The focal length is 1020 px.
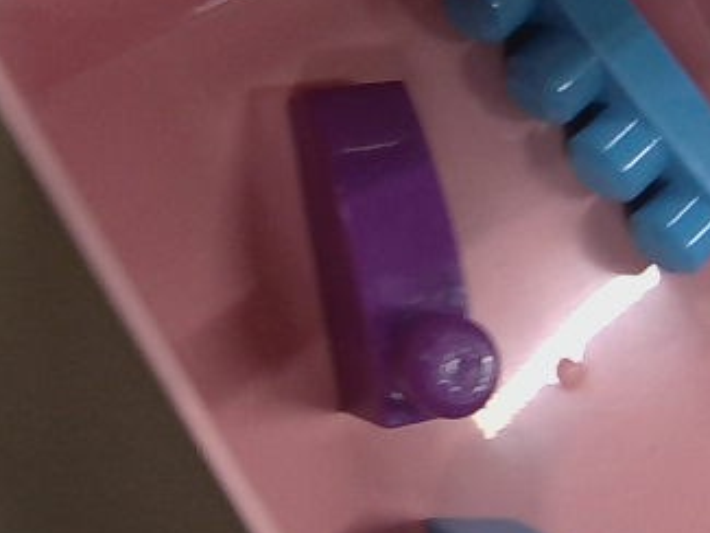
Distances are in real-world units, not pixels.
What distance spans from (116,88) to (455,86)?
106mm

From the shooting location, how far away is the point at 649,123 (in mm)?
313

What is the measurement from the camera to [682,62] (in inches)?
13.75

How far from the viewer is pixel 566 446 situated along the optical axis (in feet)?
1.096

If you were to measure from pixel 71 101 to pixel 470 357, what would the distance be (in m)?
0.136

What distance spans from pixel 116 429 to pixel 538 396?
13.3 cm

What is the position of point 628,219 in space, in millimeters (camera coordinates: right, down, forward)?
(90, -16, 338)

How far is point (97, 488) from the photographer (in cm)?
29.9

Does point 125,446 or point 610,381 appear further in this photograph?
point 610,381

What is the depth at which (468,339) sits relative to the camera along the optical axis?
276 millimetres

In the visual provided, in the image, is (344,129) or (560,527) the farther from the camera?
(560,527)

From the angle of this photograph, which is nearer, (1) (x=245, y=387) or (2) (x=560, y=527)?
(1) (x=245, y=387)

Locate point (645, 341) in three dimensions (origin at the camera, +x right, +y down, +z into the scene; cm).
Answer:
(9.7, 2.5, 34.3)

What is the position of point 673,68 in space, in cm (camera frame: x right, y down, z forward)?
(9.8, -6.1, 31.3)

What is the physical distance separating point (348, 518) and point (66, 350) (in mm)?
99

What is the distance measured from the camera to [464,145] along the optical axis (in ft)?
1.067

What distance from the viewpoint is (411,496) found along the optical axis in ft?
1.047

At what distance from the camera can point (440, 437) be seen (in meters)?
0.322

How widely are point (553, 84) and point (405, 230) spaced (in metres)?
0.067

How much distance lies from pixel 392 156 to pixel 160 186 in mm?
69

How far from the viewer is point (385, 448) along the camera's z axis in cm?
31.7
